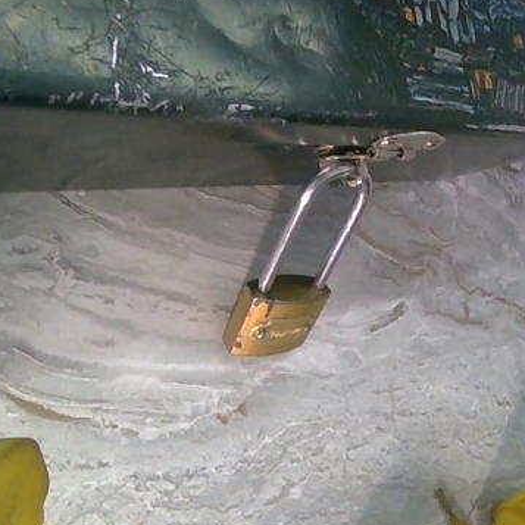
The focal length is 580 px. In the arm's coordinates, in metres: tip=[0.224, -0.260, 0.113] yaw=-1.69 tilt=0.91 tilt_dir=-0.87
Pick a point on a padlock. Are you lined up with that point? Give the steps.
Padlock: at (278, 308)
Going straight down, the gripper lands at: (107, 415)
Offset right in the image ≈ 0.042 m
Offset up in the image ≈ 0.031 m
Image right, in the arm's axes = (cos(yaw), sin(yaw)) = (cos(-1.69), sin(-1.69)) = (-0.119, -0.993)
Image up, in the arm's axes = (-sin(yaw), cos(yaw)) = (0.993, -0.119)
Move = offset right × image right + offset up × image up = 0.042 × (-0.119, -0.993) + 0.031 × (0.993, -0.119) = (0.026, -0.045) m
Target = tip + move = (0.224, -0.260) + (0.026, -0.045) = (0.250, -0.305) m
Distance to move = √(0.026² + (-0.045)²) = 0.052 m
Lined up (within 0.02 m)? 0.052 ≥ 0.02, so no
